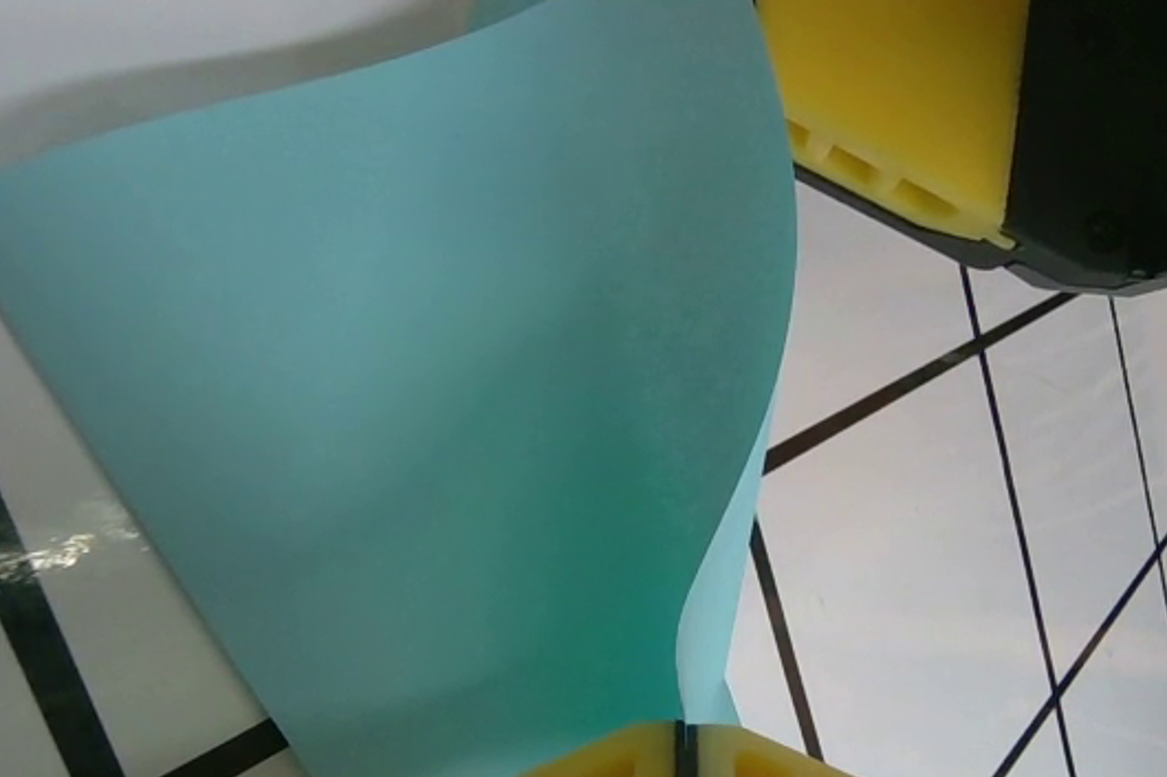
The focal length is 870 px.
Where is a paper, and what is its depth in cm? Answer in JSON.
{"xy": [410, 337], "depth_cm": 10.5}
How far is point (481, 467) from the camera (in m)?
0.109
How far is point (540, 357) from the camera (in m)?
0.112
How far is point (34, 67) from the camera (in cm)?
8.4
